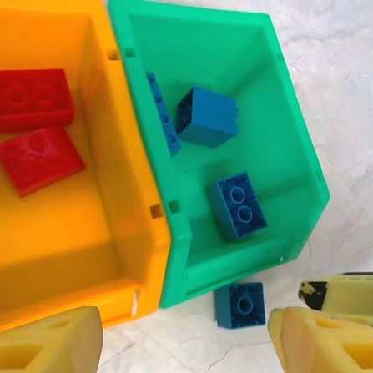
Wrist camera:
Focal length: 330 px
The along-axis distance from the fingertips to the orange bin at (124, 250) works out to 10.9 centimetres.
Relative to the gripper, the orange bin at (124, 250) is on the left.
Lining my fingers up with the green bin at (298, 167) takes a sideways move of 7.7 centimetres right.
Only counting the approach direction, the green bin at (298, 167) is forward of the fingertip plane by 15.0 centimetres.
